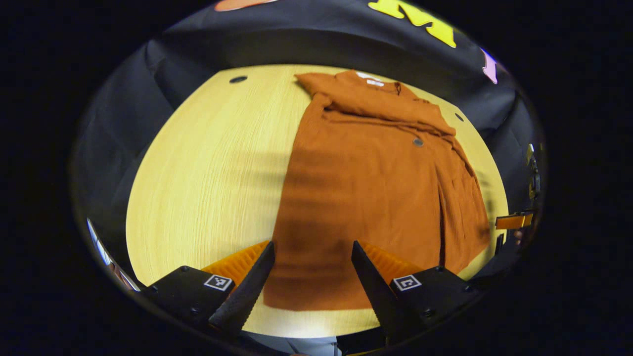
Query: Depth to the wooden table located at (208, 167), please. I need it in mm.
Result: About 178 mm
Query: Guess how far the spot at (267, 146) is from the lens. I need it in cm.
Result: About 20.1 cm
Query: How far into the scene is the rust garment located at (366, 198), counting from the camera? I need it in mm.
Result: About 171 mm
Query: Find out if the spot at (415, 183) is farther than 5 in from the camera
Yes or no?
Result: Yes
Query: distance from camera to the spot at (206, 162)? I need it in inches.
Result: About 7.2 in
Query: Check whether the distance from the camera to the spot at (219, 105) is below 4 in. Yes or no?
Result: No
